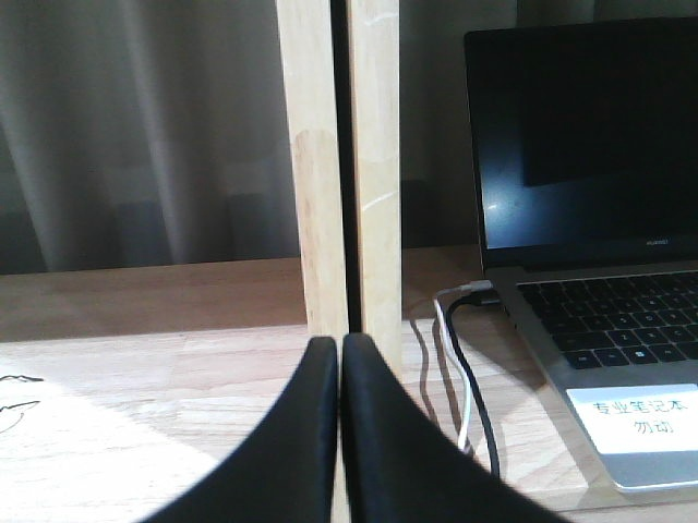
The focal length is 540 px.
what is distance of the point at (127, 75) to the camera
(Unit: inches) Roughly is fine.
22 in
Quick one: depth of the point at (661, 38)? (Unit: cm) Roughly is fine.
46 cm
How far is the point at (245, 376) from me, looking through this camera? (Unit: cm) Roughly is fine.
41 cm
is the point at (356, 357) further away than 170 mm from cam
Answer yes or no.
no
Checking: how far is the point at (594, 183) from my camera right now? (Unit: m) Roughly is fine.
0.48 m
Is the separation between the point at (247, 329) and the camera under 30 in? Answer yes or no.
yes
